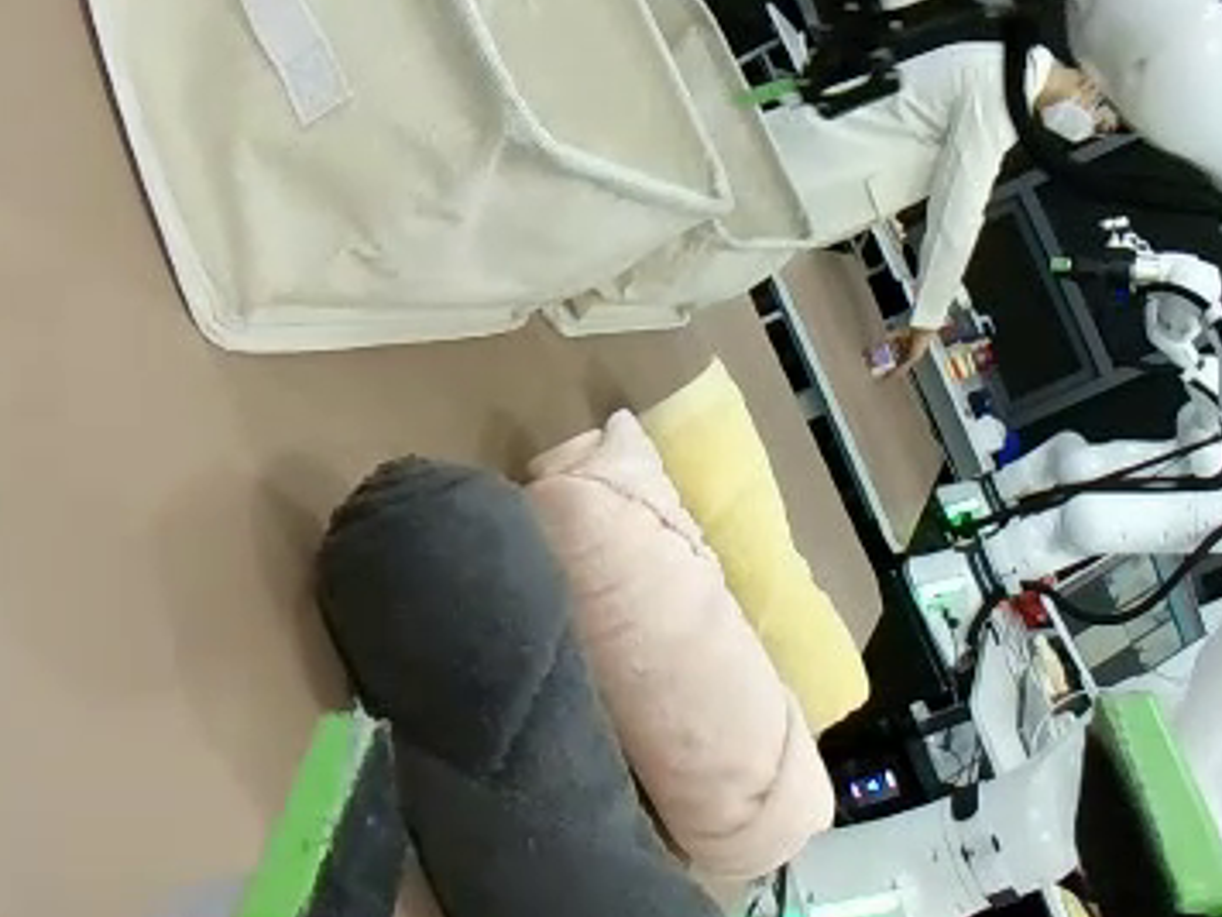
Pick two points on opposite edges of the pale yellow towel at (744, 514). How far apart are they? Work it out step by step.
Actual size ≈ 20.4 cm
Endpoints: (681, 389), (843, 711)
Size in pixels = √((843 - 681)² + (711 - 389)²) = 360 px
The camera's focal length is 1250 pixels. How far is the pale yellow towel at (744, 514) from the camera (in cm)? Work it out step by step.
Depth = focal length · actual size / size in pixels = 1250 · 20.4 / 360 = 70.8 cm
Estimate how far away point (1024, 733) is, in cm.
245.7
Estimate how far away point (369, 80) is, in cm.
37.5
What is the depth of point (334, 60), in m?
0.376
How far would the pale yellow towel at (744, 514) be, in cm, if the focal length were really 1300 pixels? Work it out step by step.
Depth = focal length · actual size / size in pixels = 1300 · 20.4 / 360 = 73.7 cm
